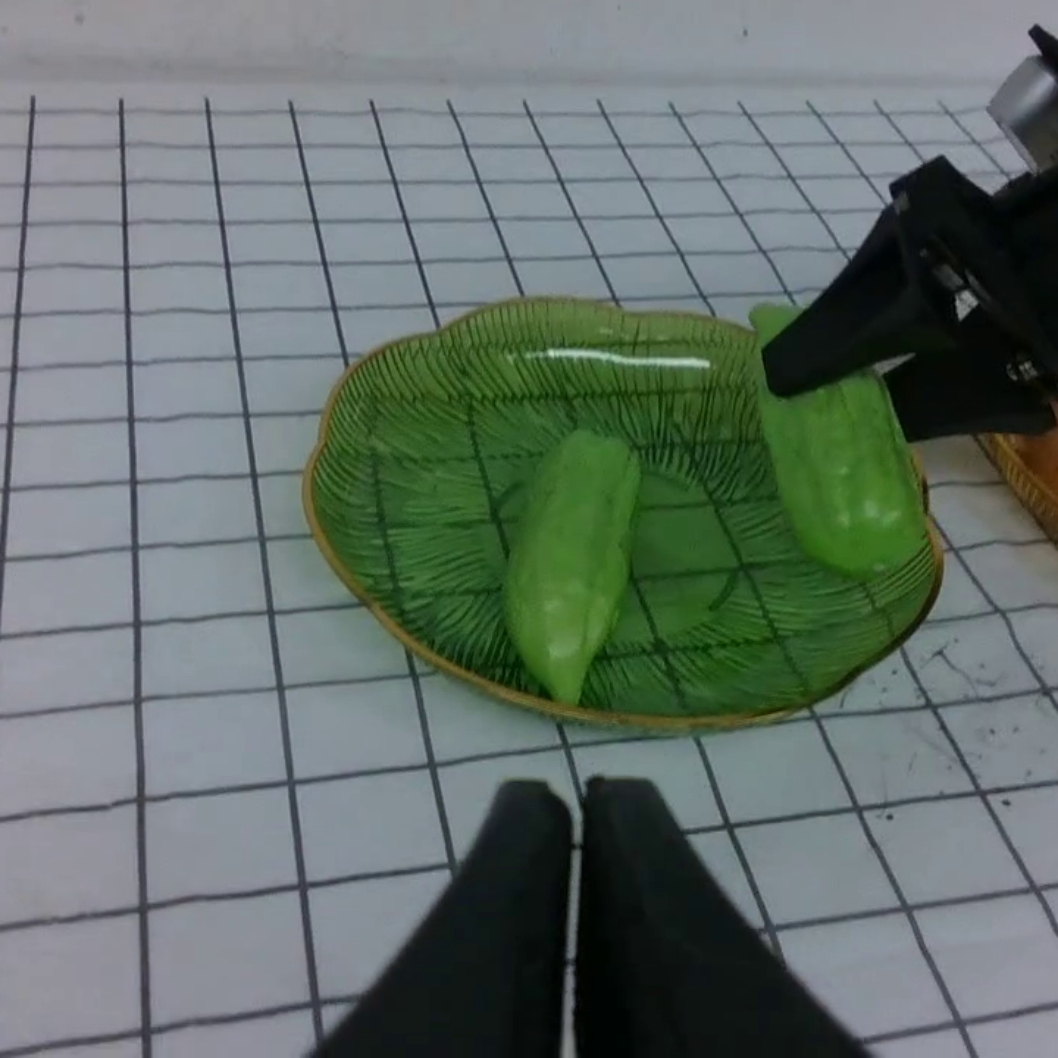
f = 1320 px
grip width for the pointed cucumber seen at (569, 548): 4.4 cm.
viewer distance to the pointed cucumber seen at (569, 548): 47.1 cm.
